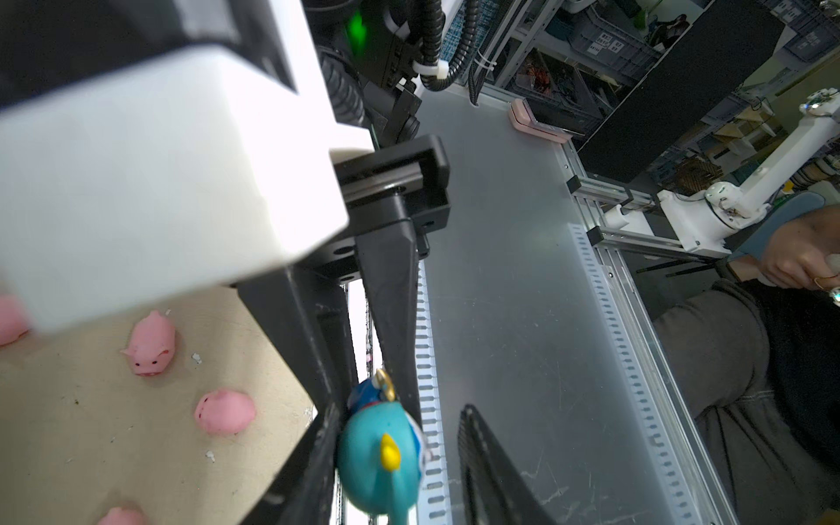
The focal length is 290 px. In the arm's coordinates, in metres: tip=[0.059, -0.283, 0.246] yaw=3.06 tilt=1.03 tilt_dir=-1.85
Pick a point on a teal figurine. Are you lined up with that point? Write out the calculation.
Teal figurine: at (383, 451)
Where the gripper would land, going straight down: (400, 423)
Error right in the image ≈ -0.009 m
Error up in the image ≈ -0.006 m
Image right, in the arm's axes = (cos(yaw), sin(yaw)) = (cos(3.06), sin(3.06)) = (-0.997, 0.082)
Image up, in the arm's axes = (-sin(yaw), cos(yaw)) = (-0.082, -0.997)
Move = error right × image right + error up × image up = -0.009 × (-0.997, 0.082) + (-0.006) × (-0.082, -0.997) = (0.009, 0.005) m
Target = tip + move = (0.059, -0.283) + (0.009, 0.005) = (0.068, -0.278) m
Distance to move = √(0.009² + 0.005²) = 0.010 m
Lined up (within 0.02 m)? 0.010 < 0.02, so yes
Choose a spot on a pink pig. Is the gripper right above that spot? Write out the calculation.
Pink pig: at (150, 351)
Where the gripper would land, going straight down: (400, 423)
Error right in the image ≈ -0.152 m
Error up in the image ≈ 0.057 m
Image right, in the arm's axes = (cos(yaw), sin(yaw)) = (cos(3.06), sin(3.06)) = (-0.997, 0.082)
Image up, in the arm's axes = (-sin(yaw), cos(yaw)) = (-0.082, -0.997)
Move = error right × image right + error up × image up = -0.152 × (-0.997, 0.082) + 0.057 × (-0.082, -0.997) = (0.147, -0.069) m
Target = tip + move = (0.059, -0.283) + (0.147, -0.069) = (0.206, -0.352) m
Distance to move = √(0.147² + (-0.069)²) = 0.162 m
Lined up (within 0.02 m)? 0.162 ≥ 0.02, so no
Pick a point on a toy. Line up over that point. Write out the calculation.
Toy: at (225, 411)
Where the gripper would land, going straight down: (400, 423)
Error right in the image ≈ -0.085 m
Error up in the image ≈ 0.015 m
Image right, in the arm's axes = (cos(yaw), sin(yaw)) = (cos(3.06), sin(3.06)) = (-0.997, 0.082)
Image up, in the arm's axes = (-sin(yaw), cos(yaw)) = (-0.082, -0.997)
Move = error right × image right + error up × image up = -0.085 × (-0.997, 0.082) + 0.015 × (-0.082, -0.997) = (0.084, -0.022) m
Target = tip + move = (0.059, -0.283) + (0.084, -0.022) = (0.143, -0.305) m
Distance to move = √(0.084² + (-0.022)²) = 0.087 m
Lined up before the move (within 0.02 m)? 0.087 ≥ 0.02, so no
